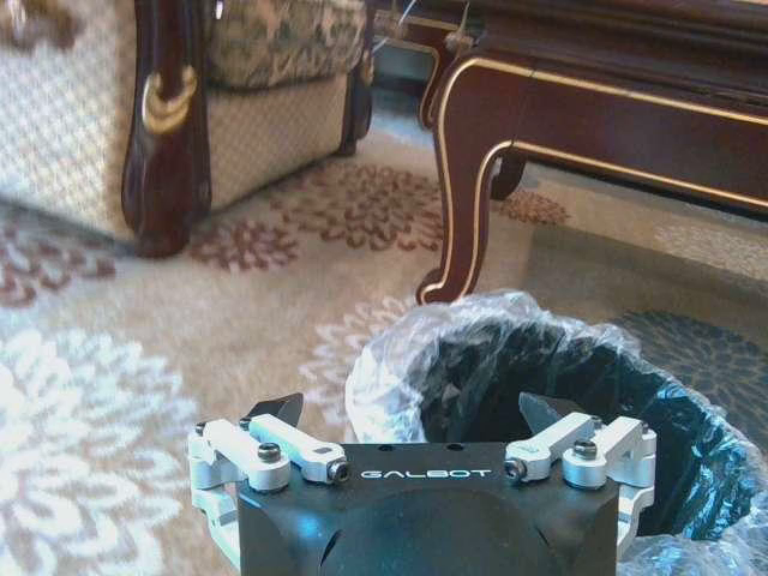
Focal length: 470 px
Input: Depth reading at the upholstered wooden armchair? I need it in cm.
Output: 70.0 cm.
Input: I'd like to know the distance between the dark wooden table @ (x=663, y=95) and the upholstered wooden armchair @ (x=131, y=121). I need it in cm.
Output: 73.2 cm.
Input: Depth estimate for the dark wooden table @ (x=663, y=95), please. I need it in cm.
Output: 57.5 cm.
